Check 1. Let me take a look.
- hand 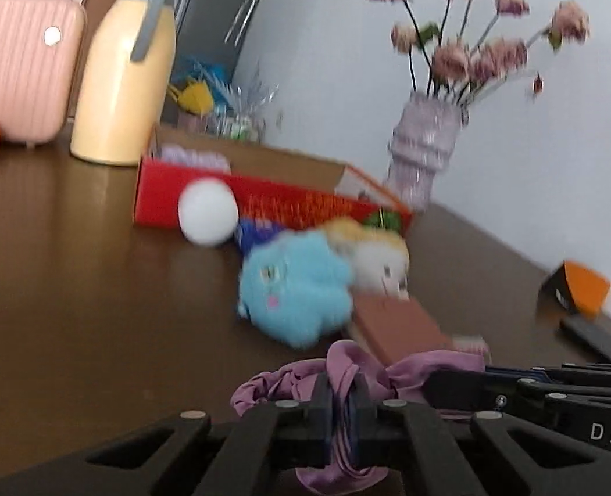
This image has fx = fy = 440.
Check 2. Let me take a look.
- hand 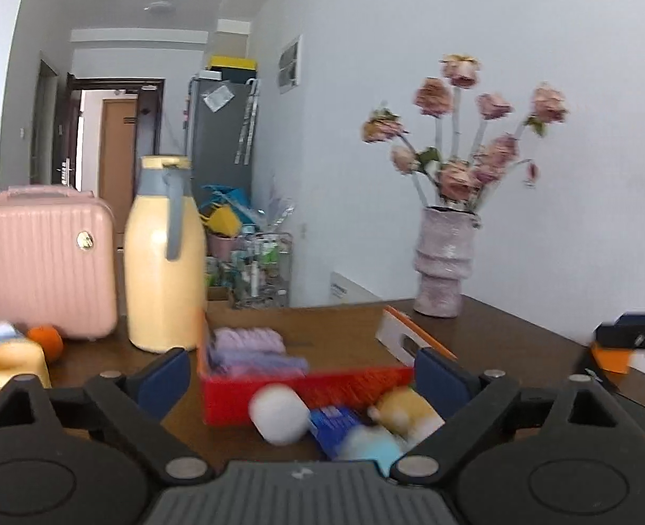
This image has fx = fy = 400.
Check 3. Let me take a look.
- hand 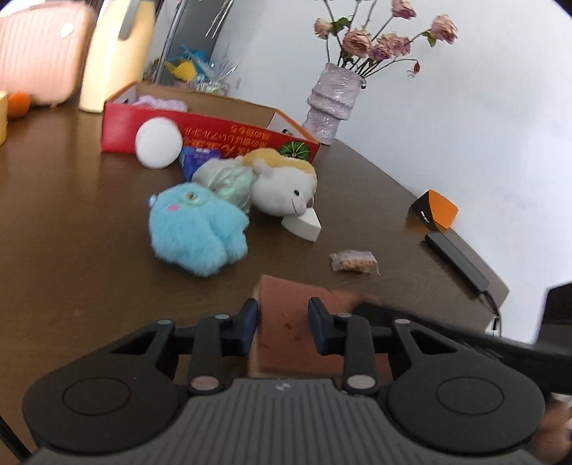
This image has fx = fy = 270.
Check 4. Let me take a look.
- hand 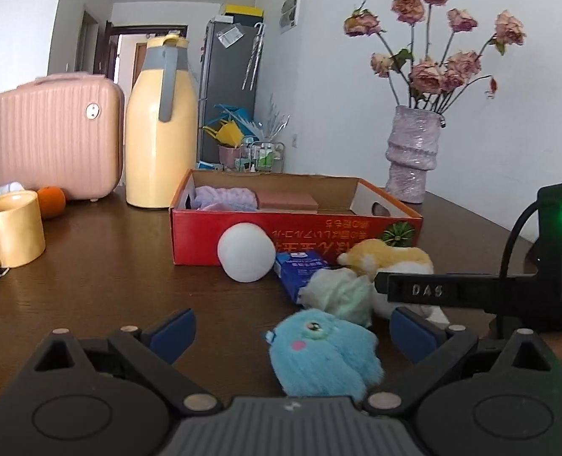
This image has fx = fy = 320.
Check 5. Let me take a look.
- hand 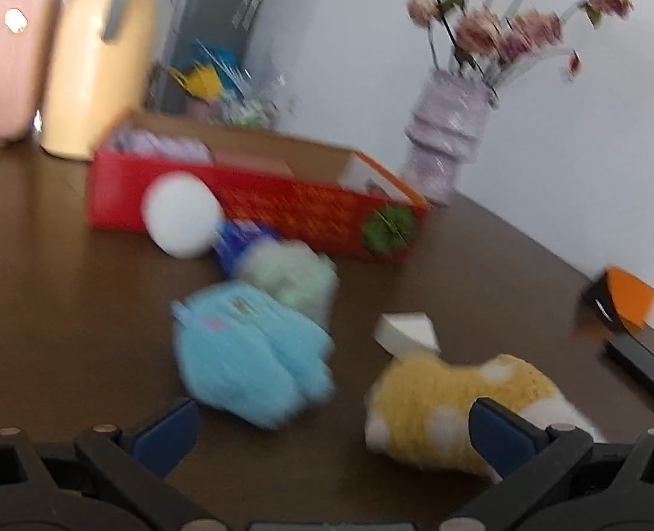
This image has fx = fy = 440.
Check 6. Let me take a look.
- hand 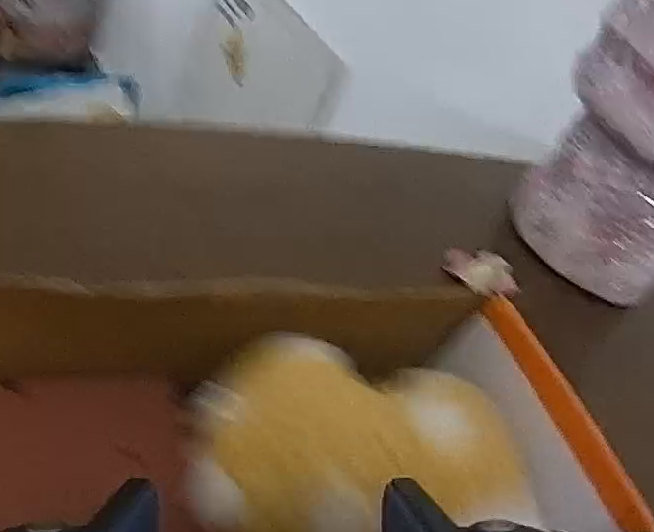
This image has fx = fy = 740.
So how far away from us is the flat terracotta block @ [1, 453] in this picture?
16.8 centimetres

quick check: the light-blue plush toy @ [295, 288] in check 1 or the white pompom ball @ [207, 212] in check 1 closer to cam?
the light-blue plush toy

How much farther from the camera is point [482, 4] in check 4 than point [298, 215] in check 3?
33.1 centimetres

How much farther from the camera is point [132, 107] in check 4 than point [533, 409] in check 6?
24.8 centimetres

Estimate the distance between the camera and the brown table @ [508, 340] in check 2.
74.5 centimetres

